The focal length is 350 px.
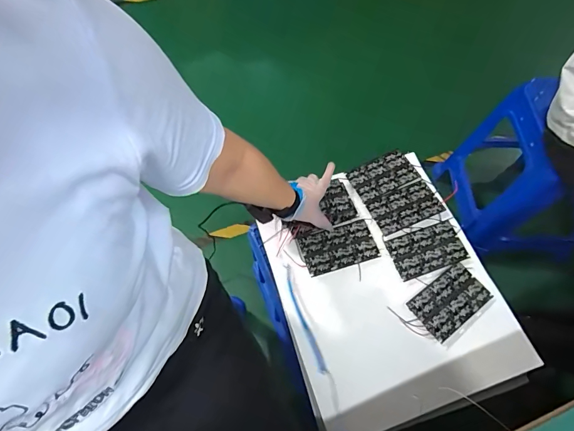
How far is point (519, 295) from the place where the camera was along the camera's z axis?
3.411 feet

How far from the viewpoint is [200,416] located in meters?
0.459

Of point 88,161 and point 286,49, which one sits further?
point 286,49

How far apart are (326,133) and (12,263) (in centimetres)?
206.2

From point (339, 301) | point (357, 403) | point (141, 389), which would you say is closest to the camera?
point (141, 389)

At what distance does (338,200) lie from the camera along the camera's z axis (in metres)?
0.760

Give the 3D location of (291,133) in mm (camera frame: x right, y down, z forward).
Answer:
(24, -492, 2120)

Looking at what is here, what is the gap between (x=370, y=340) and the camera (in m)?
0.676

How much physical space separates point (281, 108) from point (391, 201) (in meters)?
1.444

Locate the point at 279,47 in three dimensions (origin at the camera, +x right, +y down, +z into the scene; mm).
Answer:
(-43, -929, 1965)

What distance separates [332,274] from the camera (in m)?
0.727

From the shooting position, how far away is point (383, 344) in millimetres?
673

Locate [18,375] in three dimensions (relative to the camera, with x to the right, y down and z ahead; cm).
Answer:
(-16.9, 10.1, 22.4)

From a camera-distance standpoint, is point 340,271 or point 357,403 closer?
point 357,403

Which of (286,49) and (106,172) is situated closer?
(106,172)

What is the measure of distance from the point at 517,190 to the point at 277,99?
1.452m

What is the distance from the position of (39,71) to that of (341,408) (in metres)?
0.628

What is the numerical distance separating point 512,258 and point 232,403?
0.920 m

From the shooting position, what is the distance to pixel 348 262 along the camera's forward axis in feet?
2.401

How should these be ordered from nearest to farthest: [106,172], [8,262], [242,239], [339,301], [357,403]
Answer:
[8,262]
[106,172]
[357,403]
[339,301]
[242,239]

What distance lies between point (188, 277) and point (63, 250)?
26.6cm

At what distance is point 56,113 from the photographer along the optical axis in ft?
0.598

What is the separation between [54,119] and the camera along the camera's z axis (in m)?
0.183
